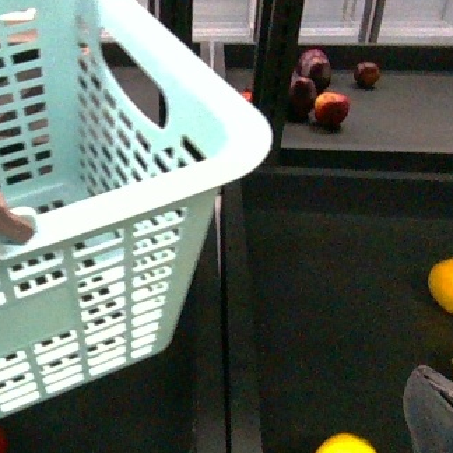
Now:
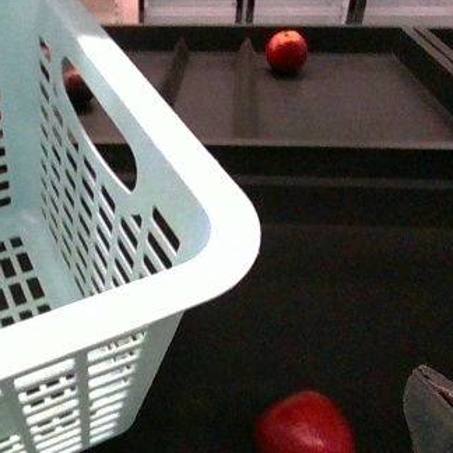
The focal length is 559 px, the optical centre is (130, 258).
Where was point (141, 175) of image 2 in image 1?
[171, 112]
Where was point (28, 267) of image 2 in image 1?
hidden
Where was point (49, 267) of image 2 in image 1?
hidden
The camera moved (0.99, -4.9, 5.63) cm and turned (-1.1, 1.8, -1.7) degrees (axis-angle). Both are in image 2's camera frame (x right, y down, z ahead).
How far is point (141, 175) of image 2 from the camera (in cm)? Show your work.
Match in image 1: (171, 112)
Lens distortion: small
Corrected for the turn = (171, 112) rotated by (1.1, -1.8, 1.7) degrees = (158, 102)
Shift in y = 102 - 175 = -73 px
Pixels from centre = 102 - 258 = -156 px
Depth = (focal length × move down - pixels from centre × move ahead) / shift = (559 × (-4.9) - (-156) × 5.63) / (-73) = (-2739.1 - (-878.28)) / (-73) = -1860.82 / (-73) = 25.5 cm
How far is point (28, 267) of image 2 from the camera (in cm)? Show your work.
Match in image 1: hidden, so can't triangulate
Estimated depth ≈ 44.2 cm
